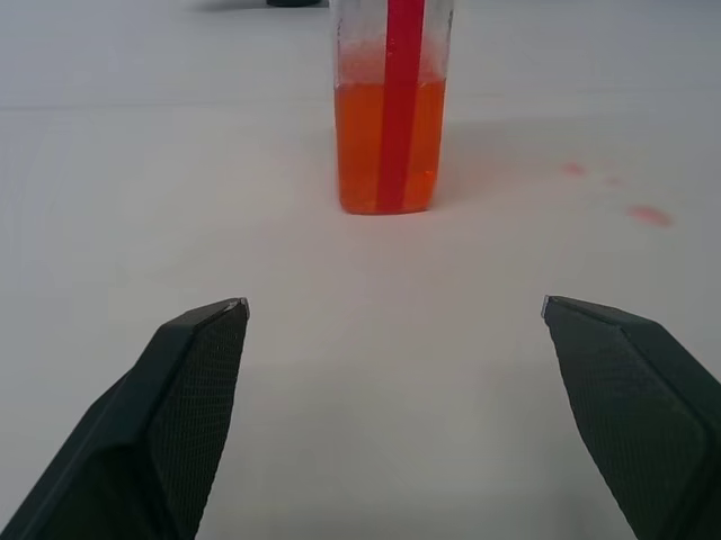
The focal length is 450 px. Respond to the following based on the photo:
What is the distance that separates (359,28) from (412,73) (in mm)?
24

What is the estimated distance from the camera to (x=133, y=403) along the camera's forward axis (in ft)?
0.20

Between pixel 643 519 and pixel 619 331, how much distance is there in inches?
1.13

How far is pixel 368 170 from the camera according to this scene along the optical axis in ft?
0.59

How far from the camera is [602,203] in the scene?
0.640 ft

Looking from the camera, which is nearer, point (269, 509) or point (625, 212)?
point (269, 509)

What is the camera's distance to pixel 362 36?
0.501 ft

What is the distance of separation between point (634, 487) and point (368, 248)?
4.78 inches

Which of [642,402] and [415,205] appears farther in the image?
[415,205]

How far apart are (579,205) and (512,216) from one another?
32 millimetres

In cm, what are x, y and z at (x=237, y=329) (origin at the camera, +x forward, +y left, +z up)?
(9.3, 2.6, -1.2)

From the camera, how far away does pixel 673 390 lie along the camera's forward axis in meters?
0.06

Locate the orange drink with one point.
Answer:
(385, 147)

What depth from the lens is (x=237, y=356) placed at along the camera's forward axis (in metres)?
0.09

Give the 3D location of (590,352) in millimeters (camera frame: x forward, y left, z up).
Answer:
(82, -42, -15)

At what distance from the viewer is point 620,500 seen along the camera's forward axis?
73 millimetres

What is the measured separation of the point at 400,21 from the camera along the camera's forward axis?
5.89 inches

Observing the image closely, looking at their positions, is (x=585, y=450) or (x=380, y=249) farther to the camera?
(x=380, y=249)
